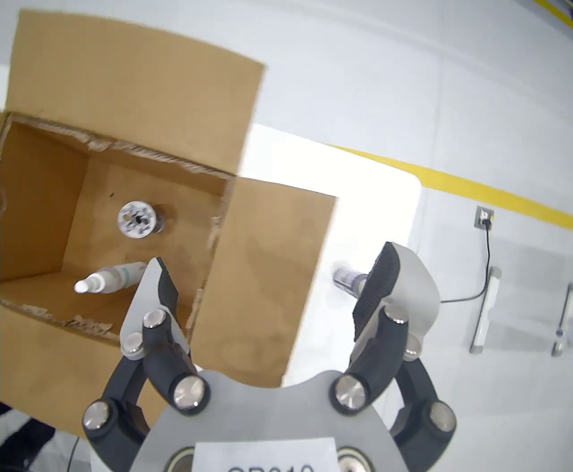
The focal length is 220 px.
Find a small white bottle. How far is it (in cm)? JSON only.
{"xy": [109, 280], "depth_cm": 29.2}
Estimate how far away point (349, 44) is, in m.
1.058
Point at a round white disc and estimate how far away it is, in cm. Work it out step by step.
Location: (136, 219)
Edges: (118, 226), (156, 213)
Apparent size = sqrt((156 - 118)**2 + (226 - 213)**2) = 40 px
Physical size ~ 6.2 cm
Depth = focal length * physical size / apparent size = 220 * 6.2 / 40 = 34.1 cm
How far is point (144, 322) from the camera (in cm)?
7.9
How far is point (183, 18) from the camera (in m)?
0.964
